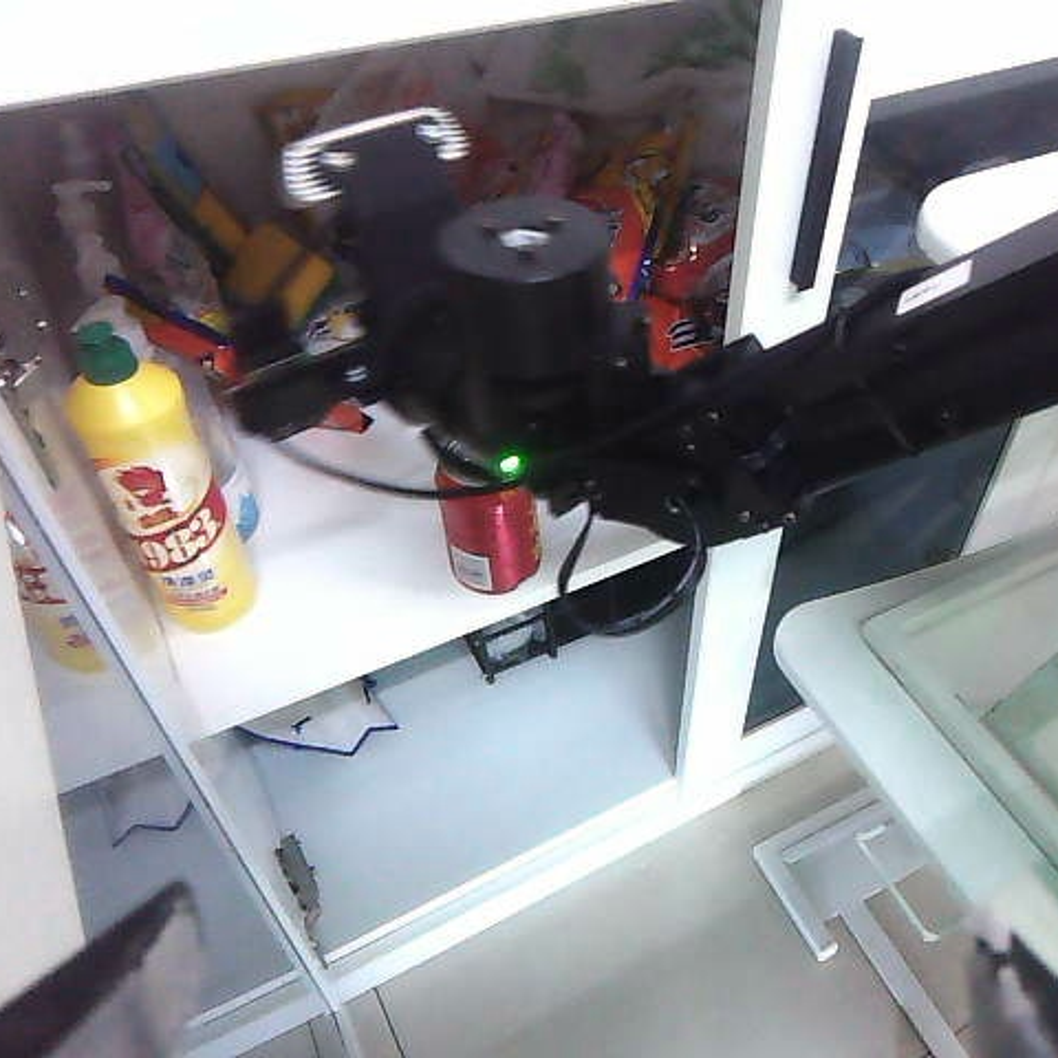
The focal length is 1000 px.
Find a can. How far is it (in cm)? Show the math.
Pixel: (490, 530)
Edge pixels: (449, 550), (538, 535)
Apparent span = √((538 - 449)² + (550 - 535)²) = 90 px
Physical span ≈ 6.2 cm
Depth = focal length × physical span / apparent span = 1000 × 6.2 / 90 = 68.9 cm
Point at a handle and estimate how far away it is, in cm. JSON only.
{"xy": [843, 65], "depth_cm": 51.3}
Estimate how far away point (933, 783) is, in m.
0.745
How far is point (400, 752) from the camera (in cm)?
108.4
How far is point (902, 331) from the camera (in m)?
0.326
